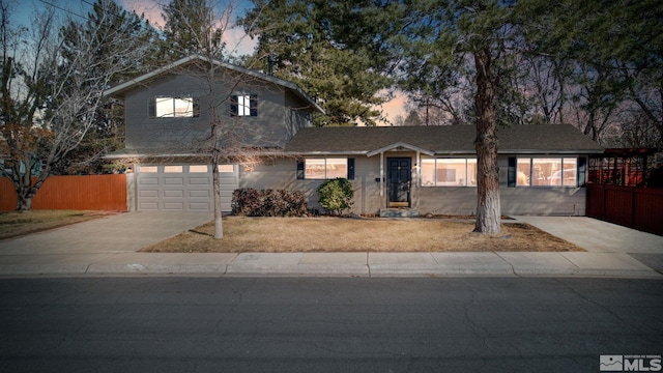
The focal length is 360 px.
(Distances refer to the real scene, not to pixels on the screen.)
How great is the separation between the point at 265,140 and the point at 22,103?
11946mm

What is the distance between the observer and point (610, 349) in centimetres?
416

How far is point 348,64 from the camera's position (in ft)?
34.0

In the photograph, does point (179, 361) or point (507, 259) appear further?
point (507, 259)

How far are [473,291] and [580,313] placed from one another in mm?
1533

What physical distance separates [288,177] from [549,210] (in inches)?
456

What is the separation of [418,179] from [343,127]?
5510 millimetres

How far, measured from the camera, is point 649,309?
17.7 feet

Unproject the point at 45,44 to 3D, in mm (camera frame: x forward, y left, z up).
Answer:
(17828, 13998, 6961)

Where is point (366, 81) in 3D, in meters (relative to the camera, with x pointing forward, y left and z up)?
(10.09, -0.96, 2.91)

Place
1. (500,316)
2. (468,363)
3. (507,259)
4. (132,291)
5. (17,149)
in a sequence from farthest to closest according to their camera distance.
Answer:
1. (17,149)
2. (507,259)
3. (132,291)
4. (500,316)
5. (468,363)

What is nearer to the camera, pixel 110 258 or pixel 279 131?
pixel 110 258

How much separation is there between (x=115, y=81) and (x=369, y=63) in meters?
21.8

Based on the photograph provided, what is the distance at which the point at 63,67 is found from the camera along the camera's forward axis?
2030 cm

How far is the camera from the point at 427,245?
31.8 ft

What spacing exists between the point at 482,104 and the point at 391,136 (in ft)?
24.2

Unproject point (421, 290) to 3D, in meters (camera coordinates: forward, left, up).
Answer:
(6.36, -1.56, -1.82)

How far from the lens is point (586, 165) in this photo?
1574 cm

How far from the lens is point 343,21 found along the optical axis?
10.9 m

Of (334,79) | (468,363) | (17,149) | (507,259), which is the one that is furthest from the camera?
(334,79)

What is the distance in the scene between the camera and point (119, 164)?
16.8m

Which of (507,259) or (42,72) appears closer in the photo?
(507,259)

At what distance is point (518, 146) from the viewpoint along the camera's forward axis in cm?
1580
